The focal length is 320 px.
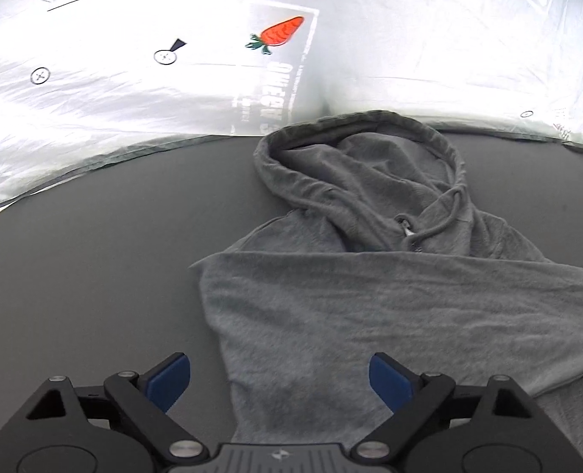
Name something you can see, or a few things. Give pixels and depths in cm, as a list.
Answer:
- grey hoodie (365, 305): 22.8 cm

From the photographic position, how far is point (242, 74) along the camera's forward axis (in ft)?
1.21

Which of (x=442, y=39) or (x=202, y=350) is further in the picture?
(x=442, y=39)

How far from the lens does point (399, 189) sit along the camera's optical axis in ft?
1.02

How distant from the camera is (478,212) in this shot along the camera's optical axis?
0.29 m

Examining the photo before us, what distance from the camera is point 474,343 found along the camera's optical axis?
0.647 feet

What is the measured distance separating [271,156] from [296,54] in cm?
14.4

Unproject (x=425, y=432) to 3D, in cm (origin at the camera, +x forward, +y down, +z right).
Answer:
(6.5, 4.9, 3.5)

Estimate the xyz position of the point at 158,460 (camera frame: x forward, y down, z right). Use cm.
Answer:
(5.2, 4.8, -2.9)

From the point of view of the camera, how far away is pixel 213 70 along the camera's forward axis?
1.171 ft

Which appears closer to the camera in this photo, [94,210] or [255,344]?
[255,344]

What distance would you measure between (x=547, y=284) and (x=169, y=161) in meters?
0.47

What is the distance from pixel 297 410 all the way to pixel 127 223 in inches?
10.76

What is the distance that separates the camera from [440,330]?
20.7cm

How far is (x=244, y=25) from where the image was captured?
309mm

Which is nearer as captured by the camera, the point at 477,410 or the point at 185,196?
the point at 477,410

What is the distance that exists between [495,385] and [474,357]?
0.14 m

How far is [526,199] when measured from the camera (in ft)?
1.11
